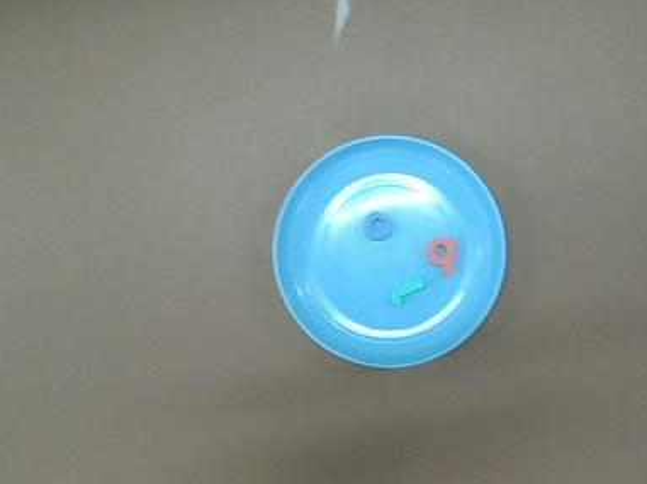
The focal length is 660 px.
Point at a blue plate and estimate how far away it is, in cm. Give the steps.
Location: (391, 236)
Edges: (274, 252), (505, 252)
Size in pixels = 505 - 274 = 231 px
Actual size ≈ 19.7 cm
Distance from the camera = focal length × actual size / size in pixels = 660 × 19.7 / 231 = 56.3 cm
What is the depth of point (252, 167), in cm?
58.3
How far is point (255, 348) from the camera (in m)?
0.603
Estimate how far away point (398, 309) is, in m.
0.586
